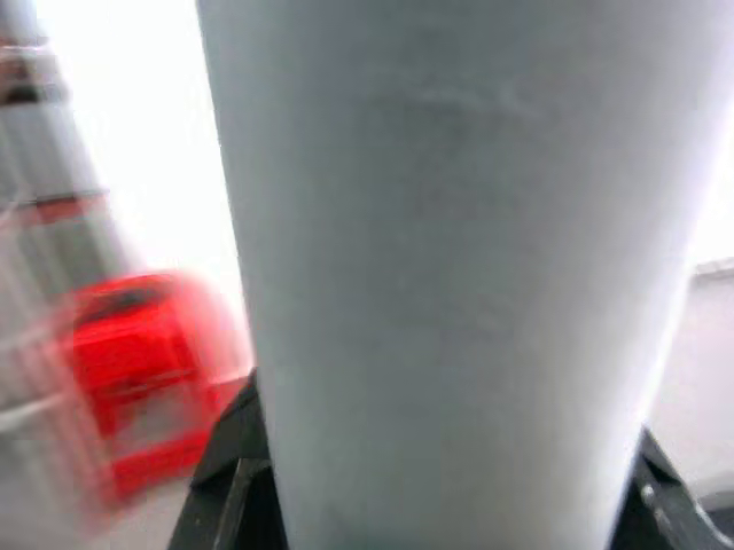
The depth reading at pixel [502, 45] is 3.8 cm.
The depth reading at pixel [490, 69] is 3.9 cm.
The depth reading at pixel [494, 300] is 4.6 cm.
